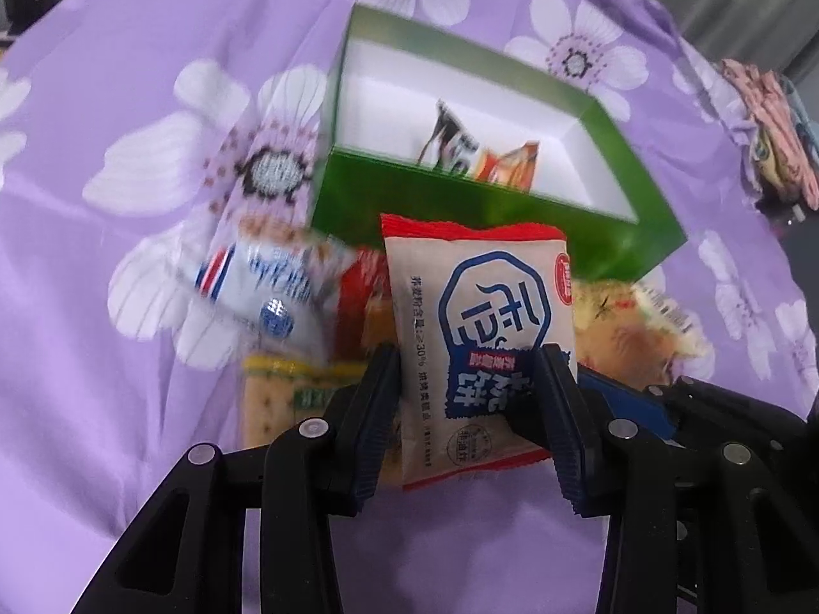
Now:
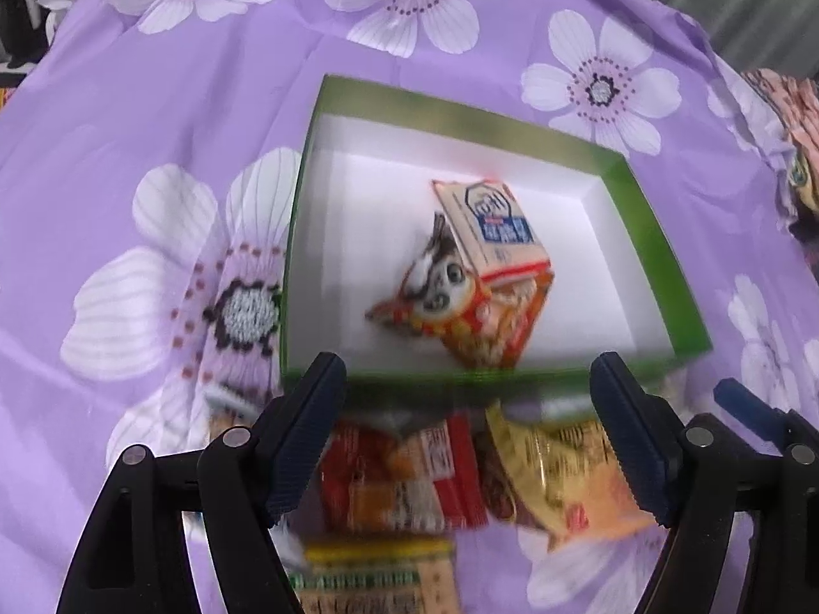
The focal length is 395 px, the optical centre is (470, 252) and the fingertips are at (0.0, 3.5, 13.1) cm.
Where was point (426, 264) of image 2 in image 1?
[435, 147]
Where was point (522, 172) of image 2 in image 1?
[513, 109]
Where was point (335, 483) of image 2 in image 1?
[354, 299]
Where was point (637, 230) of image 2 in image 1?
[610, 155]
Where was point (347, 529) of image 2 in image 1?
[361, 349]
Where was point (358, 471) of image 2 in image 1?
[376, 288]
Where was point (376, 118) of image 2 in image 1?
[393, 46]
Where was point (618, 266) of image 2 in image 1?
[593, 187]
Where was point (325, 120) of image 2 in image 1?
[351, 44]
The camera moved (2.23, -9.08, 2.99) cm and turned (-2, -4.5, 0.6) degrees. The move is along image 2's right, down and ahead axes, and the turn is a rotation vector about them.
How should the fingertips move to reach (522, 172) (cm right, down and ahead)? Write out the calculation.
Same point in image 1: (513, 109)
Lens distortion: too large to triangulate
Depth ≈ 34.1 cm
Right of the camera = (x − centre x) × depth / focal length = (522 − 470) × 34.1 / 395 = 4.5 cm
Down from the camera = (y − centre y) × depth / focal length = (172 − 252) × 34.1 / 395 = -6.9 cm
From the fingertips = (right, down, depth) − fingertips = (4.5, -6.9, 34.1) − (0.0, 3.5, 13.1) = (4.5, -10.4, 21.0) cm
Would closing now pinch that exact spot? no
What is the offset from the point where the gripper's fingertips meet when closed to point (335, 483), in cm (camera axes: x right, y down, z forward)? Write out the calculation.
Same point in image 1: (354, 299)
Lens distortion: too large to triangulate
Depth ≈ 15.3 cm
Right of the camera ≈ -6.2 cm
Down from the camera ≈ 10.8 cm
From the fingertips = (right, down, depth) − fingertips = (-6.2, 10.8, 15.3) − (0.0, 3.5, 13.1) = (-6.2, 7.3, 2.2) cm
Would closing now pinch that exact spot? no
